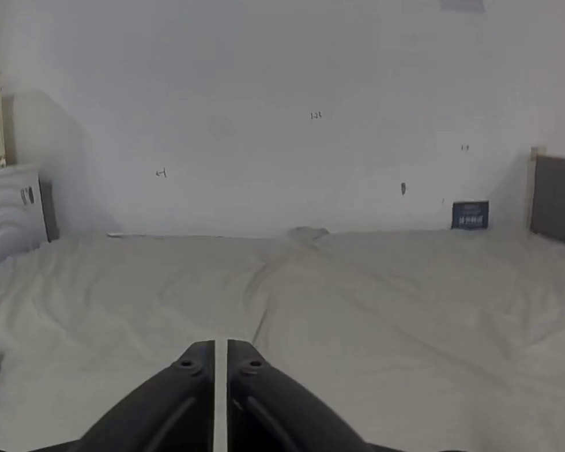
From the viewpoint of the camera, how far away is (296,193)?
50.21 inches

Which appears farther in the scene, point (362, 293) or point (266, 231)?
point (266, 231)

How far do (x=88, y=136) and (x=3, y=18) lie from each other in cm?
101.2

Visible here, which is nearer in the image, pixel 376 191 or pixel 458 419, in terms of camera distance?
pixel 458 419

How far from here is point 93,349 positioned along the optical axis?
20.03 inches

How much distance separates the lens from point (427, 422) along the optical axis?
1.290 ft

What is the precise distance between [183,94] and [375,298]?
1033mm

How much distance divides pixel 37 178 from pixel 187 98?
0.80 m

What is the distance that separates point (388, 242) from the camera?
3.637 ft

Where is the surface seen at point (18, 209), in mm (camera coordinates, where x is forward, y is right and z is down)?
(1066, -1095, -50)

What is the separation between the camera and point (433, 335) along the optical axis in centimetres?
58.4

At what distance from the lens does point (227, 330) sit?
24.23 inches

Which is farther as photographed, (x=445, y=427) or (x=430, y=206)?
(x=430, y=206)

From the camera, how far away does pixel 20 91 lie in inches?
48.24

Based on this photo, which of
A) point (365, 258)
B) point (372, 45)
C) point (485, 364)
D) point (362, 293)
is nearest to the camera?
point (485, 364)

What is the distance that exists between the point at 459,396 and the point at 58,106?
1769 mm

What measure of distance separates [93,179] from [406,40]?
1473mm

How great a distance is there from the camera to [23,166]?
3.604ft

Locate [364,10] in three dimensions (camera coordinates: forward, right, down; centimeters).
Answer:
(108.0, 35.6, -81.4)

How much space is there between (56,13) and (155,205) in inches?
44.26

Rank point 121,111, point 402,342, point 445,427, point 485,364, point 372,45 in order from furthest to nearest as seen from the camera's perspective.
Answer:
1. point 121,111
2. point 372,45
3. point 402,342
4. point 485,364
5. point 445,427

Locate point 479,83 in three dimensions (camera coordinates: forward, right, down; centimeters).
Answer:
(112.0, 83.0, -54.2)

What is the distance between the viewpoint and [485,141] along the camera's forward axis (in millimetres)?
1179
